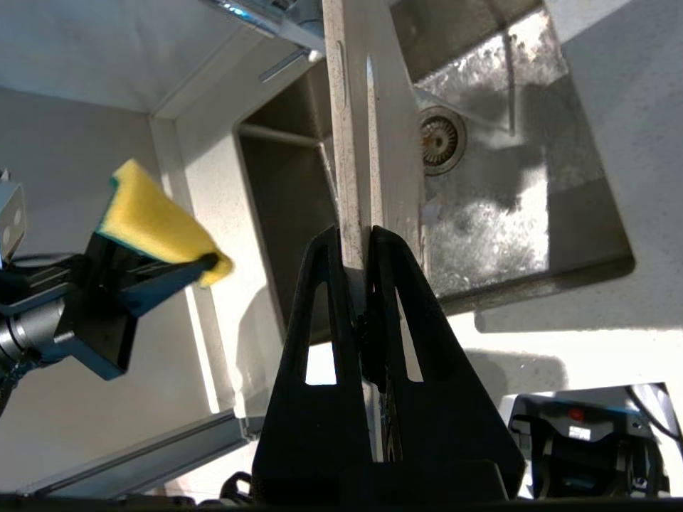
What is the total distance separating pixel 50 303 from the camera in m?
0.297

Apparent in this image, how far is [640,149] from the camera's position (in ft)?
1.531

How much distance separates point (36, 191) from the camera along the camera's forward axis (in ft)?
2.511

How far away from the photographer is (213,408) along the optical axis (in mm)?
930

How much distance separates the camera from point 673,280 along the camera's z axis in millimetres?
453

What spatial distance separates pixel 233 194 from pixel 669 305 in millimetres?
709

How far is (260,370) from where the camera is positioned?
2.852ft

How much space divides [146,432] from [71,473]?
15.3cm

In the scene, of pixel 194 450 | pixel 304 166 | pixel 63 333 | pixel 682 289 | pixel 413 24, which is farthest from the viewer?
pixel 304 166

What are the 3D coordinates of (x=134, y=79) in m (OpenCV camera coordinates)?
(-0.362, -0.309, 0.777)

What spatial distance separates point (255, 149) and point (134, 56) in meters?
0.272

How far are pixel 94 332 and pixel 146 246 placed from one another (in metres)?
0.073

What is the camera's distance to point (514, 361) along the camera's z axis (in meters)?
0.547

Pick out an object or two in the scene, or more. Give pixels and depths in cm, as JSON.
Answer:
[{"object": "cutting board", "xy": [353, 142], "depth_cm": 11.5}]

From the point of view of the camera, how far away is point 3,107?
0.735 meters

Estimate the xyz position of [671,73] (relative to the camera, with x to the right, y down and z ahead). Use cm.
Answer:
(31.1, -17.2, 44.8)

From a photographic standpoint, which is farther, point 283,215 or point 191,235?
point 283,215

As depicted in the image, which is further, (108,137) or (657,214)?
(108,137)
